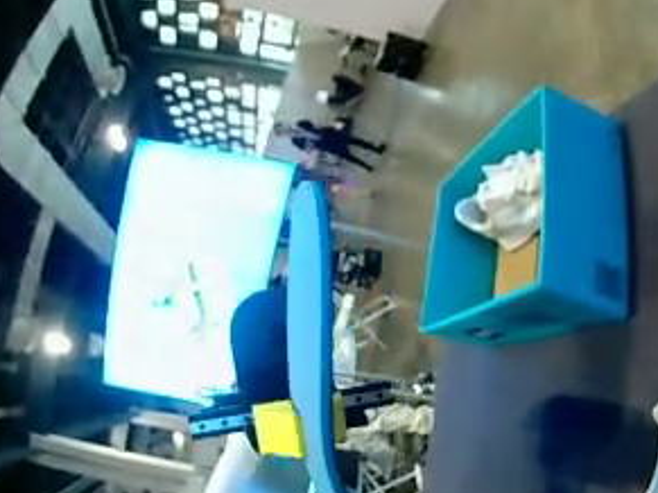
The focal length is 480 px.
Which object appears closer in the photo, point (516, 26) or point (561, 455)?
point (561, 455)

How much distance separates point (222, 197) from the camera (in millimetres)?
1808

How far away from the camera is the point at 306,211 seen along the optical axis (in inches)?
8.19

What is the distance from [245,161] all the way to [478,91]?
2490 mm

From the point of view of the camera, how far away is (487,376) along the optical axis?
2.671 feet

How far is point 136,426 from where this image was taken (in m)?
6.320

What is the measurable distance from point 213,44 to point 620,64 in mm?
6442

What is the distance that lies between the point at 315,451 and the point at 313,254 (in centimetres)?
8.4

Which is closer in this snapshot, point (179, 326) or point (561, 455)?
point (561, 455)

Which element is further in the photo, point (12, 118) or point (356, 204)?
point (356, 204)

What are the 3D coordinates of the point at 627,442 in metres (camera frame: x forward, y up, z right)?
(0.428, -0.204, 0.339)

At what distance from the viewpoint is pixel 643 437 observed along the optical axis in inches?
16.06

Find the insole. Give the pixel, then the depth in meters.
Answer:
(315, 329), 0.187 meters

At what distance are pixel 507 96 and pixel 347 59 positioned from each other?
167.89 inches

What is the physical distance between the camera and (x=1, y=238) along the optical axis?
195.78 inches

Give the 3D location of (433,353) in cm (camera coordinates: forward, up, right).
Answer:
(315.1, -72.7, 71.4)

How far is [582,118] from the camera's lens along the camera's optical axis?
57.5cm

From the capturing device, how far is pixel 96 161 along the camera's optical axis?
21.981ft
